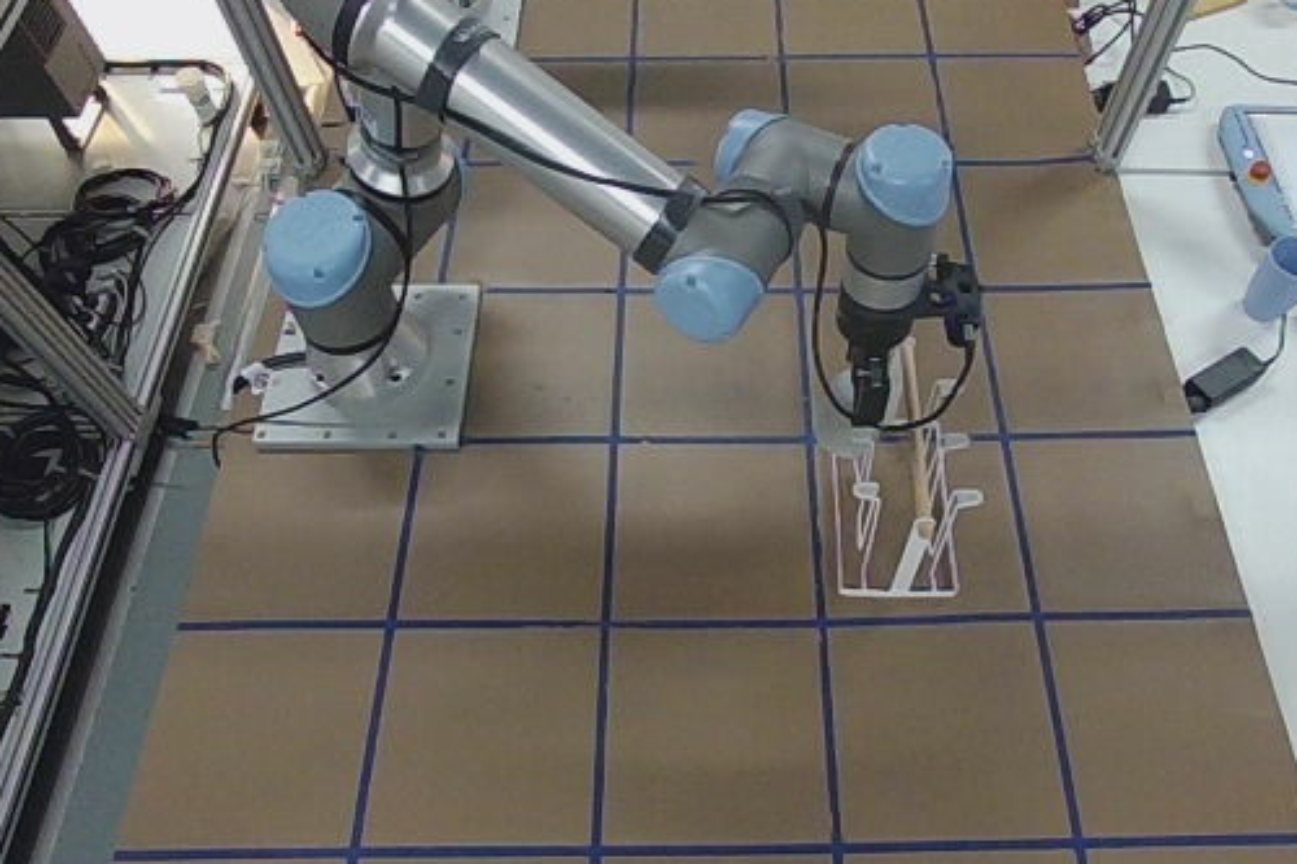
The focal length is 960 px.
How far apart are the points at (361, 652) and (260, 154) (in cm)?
197.1
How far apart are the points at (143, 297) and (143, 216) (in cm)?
25.9
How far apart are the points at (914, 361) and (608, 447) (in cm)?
38.7
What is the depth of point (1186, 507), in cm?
112.9
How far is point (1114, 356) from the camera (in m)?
1.237
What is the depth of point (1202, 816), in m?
0.955
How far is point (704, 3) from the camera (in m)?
1.618
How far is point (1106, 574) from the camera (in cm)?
108.5
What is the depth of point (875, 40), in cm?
156.6
